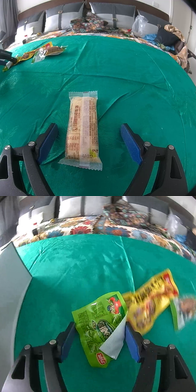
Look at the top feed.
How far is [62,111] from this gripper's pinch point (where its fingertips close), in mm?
45

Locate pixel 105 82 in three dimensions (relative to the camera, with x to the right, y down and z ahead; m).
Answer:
(0.014, -0.029, 0.176)

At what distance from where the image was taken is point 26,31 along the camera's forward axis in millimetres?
775

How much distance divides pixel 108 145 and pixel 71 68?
17.6cm

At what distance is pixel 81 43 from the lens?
0.321 m

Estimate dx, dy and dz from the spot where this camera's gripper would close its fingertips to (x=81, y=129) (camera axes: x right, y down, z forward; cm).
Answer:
(-0.5, -0.5, -3.0)

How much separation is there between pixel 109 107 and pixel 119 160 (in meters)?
0.077

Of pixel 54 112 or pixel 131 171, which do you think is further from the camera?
pixel 54 112

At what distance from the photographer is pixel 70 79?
0.177 metres

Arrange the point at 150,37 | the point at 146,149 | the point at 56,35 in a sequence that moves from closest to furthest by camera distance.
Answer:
the point at 146,149 → the point at 56,35 → the point at 150,37

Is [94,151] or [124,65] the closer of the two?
[94,151]

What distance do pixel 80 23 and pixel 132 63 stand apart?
977 millimetres

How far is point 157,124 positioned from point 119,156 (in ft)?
0.266

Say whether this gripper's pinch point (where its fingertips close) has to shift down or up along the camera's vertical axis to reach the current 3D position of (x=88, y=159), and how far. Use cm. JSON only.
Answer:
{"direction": "down", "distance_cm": 2.1}

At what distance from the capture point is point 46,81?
17.1 centimetres

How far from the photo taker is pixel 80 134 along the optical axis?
0.093 m

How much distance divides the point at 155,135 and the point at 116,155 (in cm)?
6.7

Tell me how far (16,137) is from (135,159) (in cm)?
16.0

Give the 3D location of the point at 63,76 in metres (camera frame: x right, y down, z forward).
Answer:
(-0.072, -0.047, 0.184)

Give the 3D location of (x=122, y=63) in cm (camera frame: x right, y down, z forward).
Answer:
(6.8, -9.1, 23.0)

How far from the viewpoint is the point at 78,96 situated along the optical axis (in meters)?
0.136

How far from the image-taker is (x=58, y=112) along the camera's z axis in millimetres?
130

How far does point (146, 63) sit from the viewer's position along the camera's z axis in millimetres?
249

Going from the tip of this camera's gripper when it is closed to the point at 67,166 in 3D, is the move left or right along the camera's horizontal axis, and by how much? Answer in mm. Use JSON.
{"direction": "left", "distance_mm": 22}

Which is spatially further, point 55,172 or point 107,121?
point 107,121

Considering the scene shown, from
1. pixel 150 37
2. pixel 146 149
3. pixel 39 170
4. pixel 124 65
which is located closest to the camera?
pixel 39 170

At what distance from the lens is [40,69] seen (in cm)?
20.0
